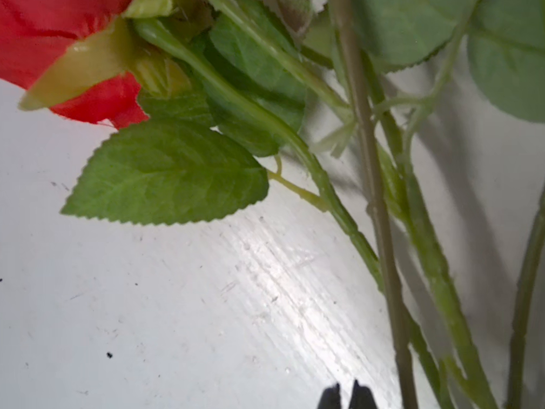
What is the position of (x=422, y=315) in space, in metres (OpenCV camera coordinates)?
(0.051, 0.035, 0.116)

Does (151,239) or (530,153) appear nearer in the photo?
(530,153)

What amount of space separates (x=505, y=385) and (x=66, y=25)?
164 millimetres

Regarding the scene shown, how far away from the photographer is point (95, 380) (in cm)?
17.8

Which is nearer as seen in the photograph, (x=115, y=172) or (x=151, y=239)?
(x=115, y=172)

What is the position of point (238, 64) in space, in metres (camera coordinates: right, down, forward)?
(-0.010, -0.042, 0.120)

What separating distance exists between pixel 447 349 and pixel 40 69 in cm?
14.7

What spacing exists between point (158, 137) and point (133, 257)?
0.234 feet

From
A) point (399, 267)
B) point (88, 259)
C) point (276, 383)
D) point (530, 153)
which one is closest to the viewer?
point (530, 153)

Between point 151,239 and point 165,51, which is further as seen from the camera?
point 151,239

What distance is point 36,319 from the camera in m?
0.190

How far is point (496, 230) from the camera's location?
0.342ft

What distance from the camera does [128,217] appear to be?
0.102 metres

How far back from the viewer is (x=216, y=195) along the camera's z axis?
4.08 inches

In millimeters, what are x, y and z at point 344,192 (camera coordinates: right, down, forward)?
(26, -4, 125)

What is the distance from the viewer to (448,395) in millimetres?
112

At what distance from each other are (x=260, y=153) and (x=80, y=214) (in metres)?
0.051

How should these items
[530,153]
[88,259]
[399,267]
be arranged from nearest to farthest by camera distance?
[530,153] < [399,267] < [88,259]

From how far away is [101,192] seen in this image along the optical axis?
0.342 ft

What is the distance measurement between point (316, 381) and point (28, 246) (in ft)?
0.460

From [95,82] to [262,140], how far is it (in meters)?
0.051

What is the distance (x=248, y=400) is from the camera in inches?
5.81

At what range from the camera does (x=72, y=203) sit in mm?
106
